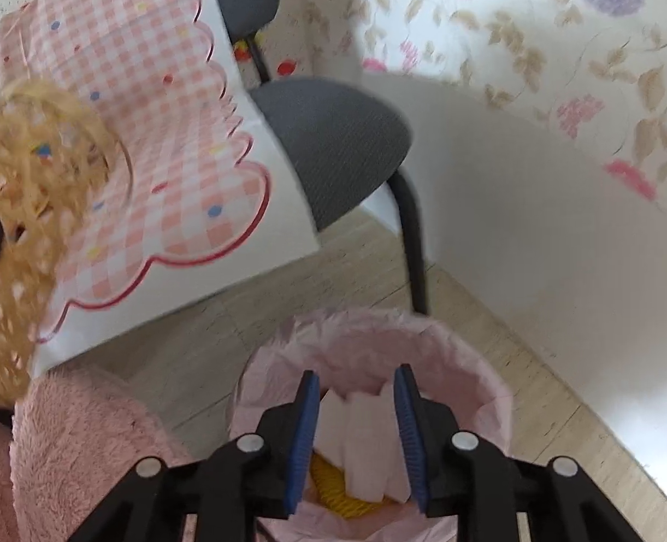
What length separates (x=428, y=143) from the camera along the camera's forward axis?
57.0 cm

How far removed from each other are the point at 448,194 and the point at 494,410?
430mm

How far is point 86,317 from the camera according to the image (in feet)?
0.591

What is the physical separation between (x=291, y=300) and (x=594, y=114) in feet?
2.227

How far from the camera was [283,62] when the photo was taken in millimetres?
711

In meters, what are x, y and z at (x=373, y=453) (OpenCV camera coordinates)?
(0.050, 0.234, 0.385)

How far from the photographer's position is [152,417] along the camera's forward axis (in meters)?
0.220

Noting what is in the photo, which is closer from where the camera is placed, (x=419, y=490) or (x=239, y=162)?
(x=419, y=490)

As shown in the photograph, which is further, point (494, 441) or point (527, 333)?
point (527, 333)

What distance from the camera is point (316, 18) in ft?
2.038

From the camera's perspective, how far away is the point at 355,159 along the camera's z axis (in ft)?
0.749

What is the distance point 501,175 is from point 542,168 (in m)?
0.080

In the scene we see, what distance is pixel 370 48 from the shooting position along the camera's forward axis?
55.0cm

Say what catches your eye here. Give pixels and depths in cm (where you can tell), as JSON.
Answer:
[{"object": "pink bag", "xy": [470, 367], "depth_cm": 30.4}, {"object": "grey chair", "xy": [334, 143], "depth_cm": 23.5}, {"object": "white tissue", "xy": [366, 439], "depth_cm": 39.7}, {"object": "pink fluffy garment", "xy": [55, 477]}]

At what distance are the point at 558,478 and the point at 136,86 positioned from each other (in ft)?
1.913

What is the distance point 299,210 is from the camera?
0.672 ft

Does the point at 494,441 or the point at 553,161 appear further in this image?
the point at 553,161

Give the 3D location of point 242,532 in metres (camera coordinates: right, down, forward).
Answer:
(-0.018, 0.047, 0.046)
